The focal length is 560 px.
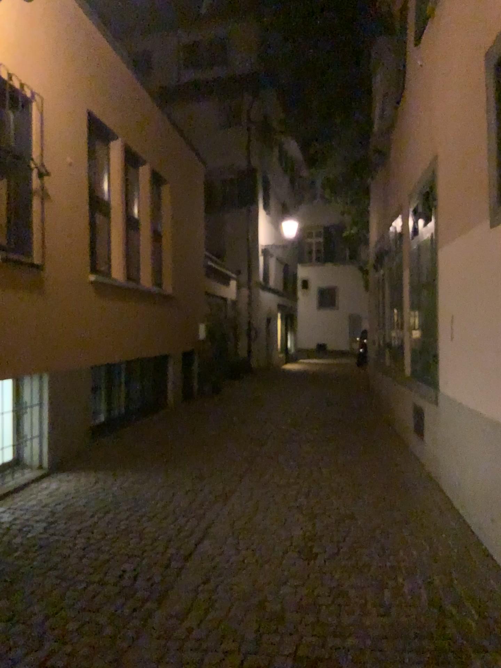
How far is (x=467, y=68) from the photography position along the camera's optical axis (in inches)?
155

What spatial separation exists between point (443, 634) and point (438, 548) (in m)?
1.04

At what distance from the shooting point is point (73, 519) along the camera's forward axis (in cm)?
428

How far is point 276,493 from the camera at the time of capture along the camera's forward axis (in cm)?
494

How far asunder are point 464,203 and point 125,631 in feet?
11.8

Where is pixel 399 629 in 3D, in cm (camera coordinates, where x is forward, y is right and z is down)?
(277, 74, 149)

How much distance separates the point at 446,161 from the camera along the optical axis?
436cm

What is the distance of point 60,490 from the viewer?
4.90 m

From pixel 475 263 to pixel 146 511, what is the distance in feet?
10.4

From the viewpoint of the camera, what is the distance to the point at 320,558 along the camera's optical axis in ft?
11.8

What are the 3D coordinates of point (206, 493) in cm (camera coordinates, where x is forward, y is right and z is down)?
(498, -38, 148)

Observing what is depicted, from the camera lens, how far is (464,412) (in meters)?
4.32

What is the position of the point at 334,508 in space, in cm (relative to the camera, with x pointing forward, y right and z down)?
(449, 68, 146)

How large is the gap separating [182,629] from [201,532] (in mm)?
1250

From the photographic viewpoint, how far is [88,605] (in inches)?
121

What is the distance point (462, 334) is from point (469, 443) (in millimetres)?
840

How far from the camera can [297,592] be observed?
317cm
